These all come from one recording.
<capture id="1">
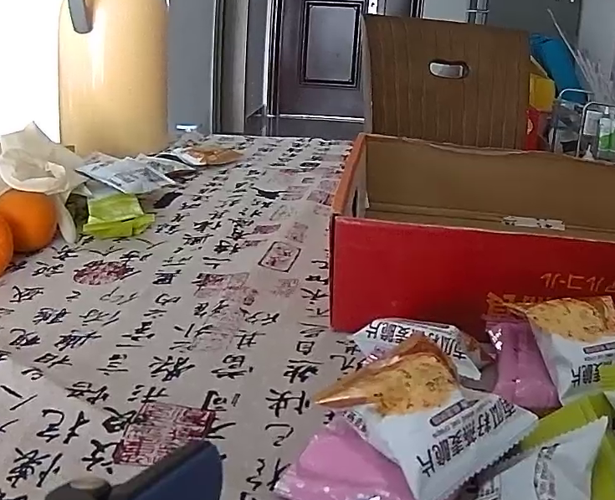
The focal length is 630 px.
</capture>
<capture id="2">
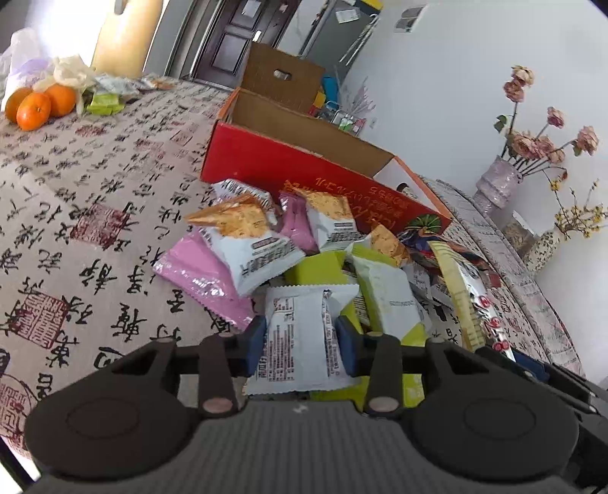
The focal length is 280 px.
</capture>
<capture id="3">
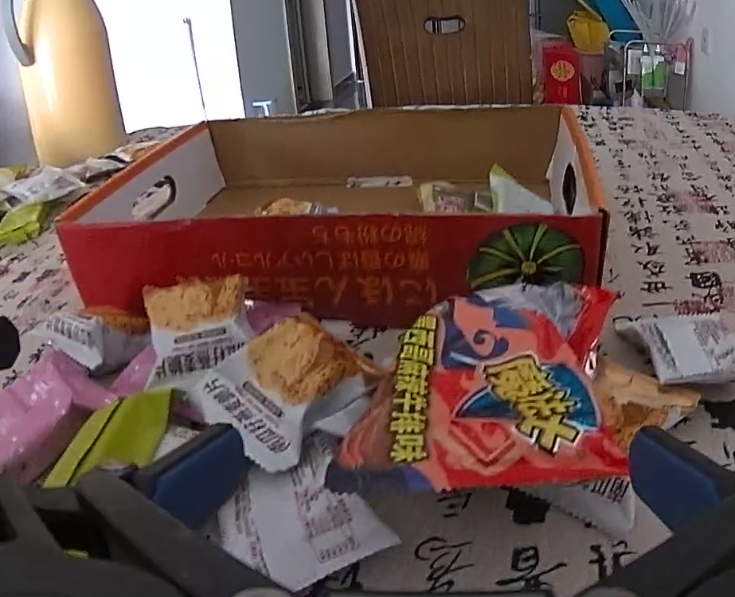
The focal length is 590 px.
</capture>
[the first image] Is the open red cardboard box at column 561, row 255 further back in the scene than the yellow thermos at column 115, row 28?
No.
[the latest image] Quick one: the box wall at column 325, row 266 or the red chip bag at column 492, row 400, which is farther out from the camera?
The box wall.
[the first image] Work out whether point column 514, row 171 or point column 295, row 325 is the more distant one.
Point column 514, row 171.
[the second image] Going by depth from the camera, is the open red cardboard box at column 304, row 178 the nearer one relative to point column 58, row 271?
No.
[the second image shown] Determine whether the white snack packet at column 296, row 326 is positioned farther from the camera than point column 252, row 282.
No.
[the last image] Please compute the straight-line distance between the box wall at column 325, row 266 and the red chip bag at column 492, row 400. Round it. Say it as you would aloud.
Fourteen centimetres.
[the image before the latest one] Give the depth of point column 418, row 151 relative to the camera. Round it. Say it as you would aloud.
One hundred forty-three centimetres.
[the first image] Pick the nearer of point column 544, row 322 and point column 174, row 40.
Point column 544, row 322.
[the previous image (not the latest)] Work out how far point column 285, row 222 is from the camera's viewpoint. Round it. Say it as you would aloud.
Twenty-six centimetres.
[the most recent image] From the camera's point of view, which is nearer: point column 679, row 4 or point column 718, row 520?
Point column 718, row 520.
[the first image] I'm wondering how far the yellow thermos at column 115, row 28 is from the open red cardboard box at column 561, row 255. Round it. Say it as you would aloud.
Fifty-seven centimetres.
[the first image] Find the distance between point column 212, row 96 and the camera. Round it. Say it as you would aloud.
Three hundred sixty-eight centimetres.
